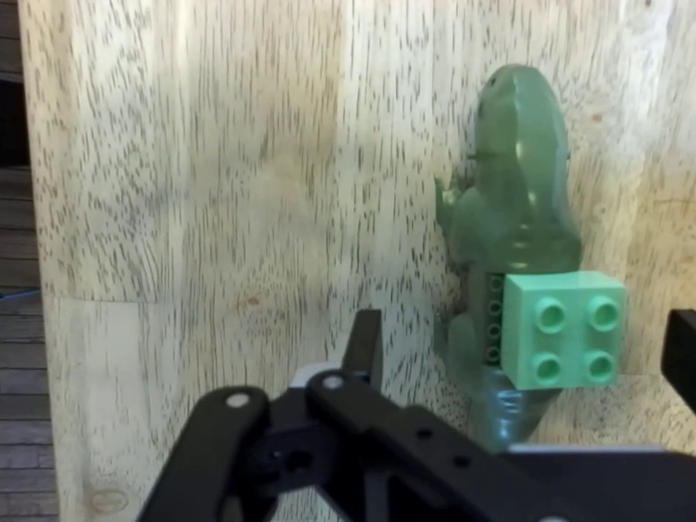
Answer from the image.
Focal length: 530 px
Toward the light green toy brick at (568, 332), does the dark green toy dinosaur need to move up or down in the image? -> down
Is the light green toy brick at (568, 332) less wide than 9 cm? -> Yes.
